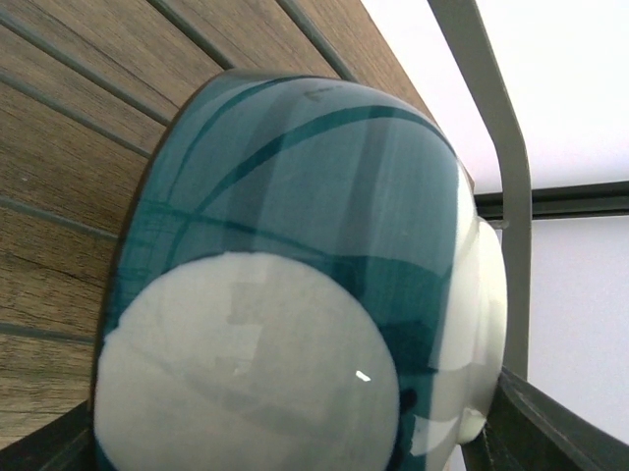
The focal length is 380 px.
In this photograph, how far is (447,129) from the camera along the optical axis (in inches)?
15.68

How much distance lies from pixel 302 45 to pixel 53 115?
14.7cm

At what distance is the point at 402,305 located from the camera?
0.063 metres

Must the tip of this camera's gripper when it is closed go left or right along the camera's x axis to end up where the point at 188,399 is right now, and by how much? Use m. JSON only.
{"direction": "left", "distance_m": 0.021}

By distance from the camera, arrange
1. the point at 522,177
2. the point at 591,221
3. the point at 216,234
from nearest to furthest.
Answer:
1. the point at 216,234
2. the point at 522,177
3. the point at 591,221

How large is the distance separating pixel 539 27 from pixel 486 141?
14.5cm

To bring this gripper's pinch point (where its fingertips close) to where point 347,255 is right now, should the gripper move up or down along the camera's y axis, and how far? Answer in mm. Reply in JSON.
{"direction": "up", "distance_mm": 31}

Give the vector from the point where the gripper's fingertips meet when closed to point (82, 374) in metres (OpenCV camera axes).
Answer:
(-0.078, 0.012, 0.031)

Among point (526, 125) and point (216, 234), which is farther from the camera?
point (526, 125)

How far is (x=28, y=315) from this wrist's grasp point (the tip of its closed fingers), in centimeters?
9.1

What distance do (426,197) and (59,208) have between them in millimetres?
116

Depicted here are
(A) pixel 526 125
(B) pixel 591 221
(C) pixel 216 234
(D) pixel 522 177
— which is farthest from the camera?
(B) pixel 591 221

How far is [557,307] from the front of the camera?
1.416 feet

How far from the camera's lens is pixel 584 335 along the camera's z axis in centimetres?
40.7

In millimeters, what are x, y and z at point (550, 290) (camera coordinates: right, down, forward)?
(277, 65, 442)

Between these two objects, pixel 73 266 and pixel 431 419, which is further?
pixel 73 266

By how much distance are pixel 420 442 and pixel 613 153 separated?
17.09 inches

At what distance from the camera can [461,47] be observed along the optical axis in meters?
0.111

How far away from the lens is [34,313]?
0.382 feet

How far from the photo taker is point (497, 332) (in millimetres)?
74

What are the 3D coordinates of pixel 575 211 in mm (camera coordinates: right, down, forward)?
(307, -28, 443)

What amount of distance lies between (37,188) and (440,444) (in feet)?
0.427

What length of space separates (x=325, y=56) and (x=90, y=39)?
0.147m

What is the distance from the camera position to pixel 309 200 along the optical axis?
0.209ft

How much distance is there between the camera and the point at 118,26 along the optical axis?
0.458ft

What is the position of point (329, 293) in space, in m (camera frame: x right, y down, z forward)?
(0.003, 0.009, 0.061)

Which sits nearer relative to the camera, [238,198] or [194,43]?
[238,198]
